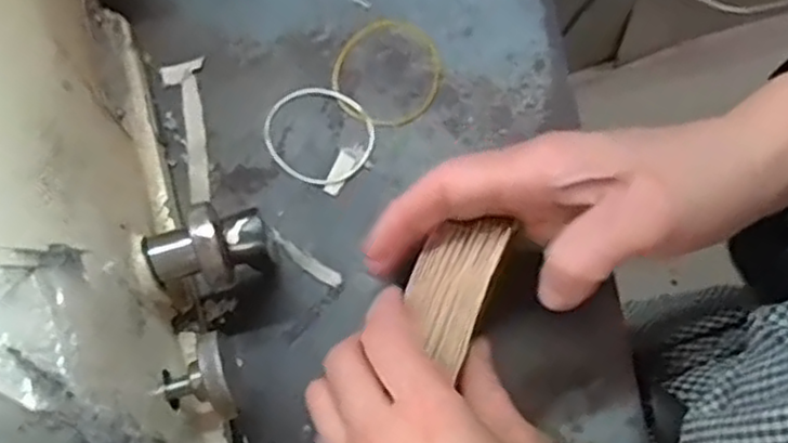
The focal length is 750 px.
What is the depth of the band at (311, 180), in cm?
36.6
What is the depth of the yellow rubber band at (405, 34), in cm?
37.0
